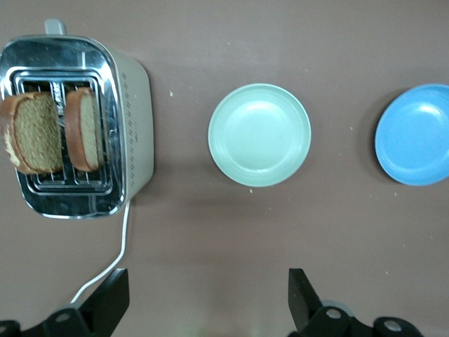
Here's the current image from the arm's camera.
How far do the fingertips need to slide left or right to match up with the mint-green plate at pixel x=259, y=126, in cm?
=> right: 7.5 cm
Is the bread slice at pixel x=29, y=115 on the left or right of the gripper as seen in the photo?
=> left
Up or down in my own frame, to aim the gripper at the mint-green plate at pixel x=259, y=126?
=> up
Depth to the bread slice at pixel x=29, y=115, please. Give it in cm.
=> 33.9 cm
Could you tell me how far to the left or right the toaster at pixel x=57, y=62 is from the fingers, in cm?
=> left: 20.5 cm
